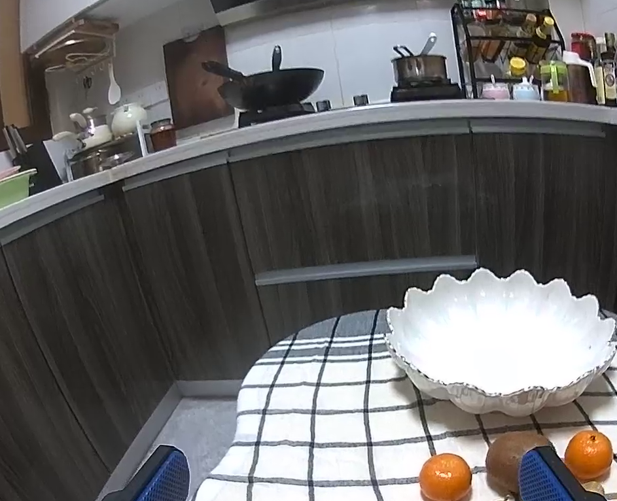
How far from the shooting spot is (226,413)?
1.204 meters

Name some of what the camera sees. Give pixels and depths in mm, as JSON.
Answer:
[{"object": "tangerine", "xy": [445, 477], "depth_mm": 272}, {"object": "kiwi", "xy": [510, 458], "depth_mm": 263}]

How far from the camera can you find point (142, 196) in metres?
1.078

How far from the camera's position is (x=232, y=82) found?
1099 mm

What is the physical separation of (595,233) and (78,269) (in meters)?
1.335

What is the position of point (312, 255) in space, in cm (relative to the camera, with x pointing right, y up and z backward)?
(1.0, -1.3, -104.5)

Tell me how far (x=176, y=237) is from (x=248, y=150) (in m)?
0.324

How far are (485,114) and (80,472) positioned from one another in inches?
50.56

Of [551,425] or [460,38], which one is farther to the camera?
[460,38]

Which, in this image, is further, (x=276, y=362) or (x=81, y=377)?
(x=81, y=377)

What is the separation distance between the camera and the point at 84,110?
1.489 meters

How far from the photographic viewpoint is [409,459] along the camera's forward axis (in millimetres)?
338

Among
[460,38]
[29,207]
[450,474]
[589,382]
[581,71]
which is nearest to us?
[450,474]

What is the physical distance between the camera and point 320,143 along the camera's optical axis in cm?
94.7

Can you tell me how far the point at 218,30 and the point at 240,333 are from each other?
3.845 feet

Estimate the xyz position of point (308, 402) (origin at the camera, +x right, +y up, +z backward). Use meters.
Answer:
(-0.002, -0.179, -0.453)

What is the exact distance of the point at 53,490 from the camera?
665mm

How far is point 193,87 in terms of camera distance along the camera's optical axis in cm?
149.5
